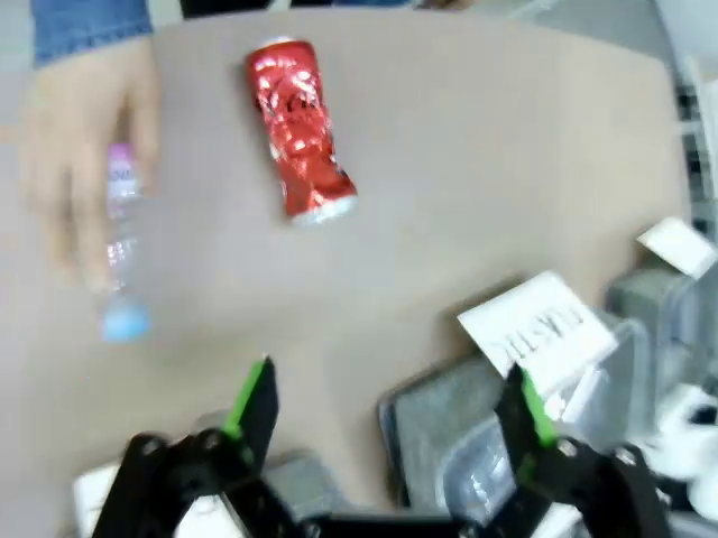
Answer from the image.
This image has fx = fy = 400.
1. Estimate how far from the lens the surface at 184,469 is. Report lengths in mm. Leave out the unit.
87
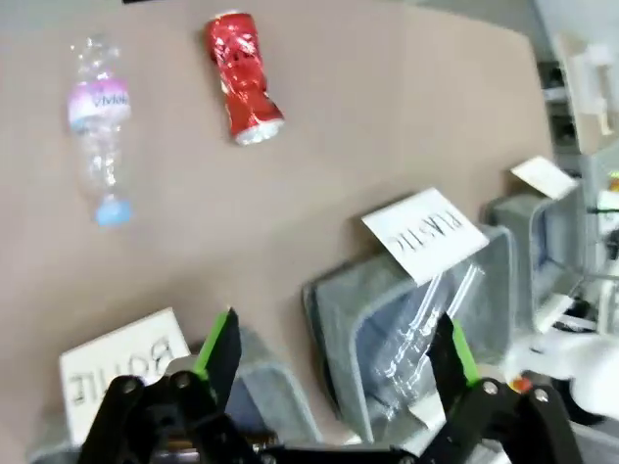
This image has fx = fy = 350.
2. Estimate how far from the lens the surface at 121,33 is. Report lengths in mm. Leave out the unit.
234
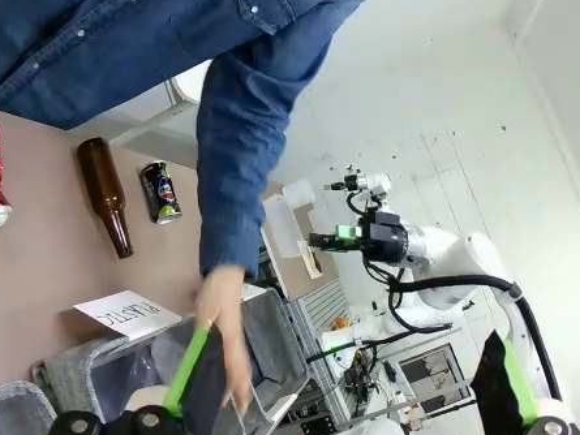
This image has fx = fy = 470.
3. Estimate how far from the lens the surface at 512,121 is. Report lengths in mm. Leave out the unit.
2762
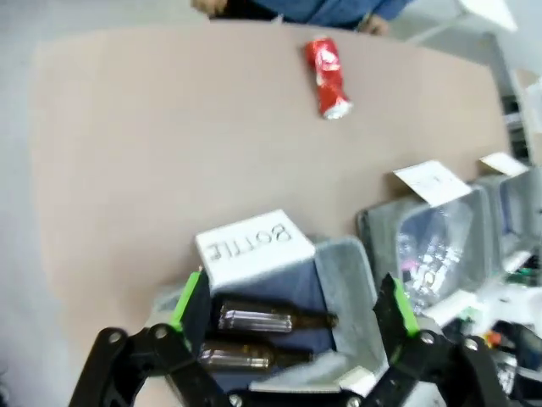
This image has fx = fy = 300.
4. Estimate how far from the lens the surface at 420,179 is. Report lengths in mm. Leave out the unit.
448
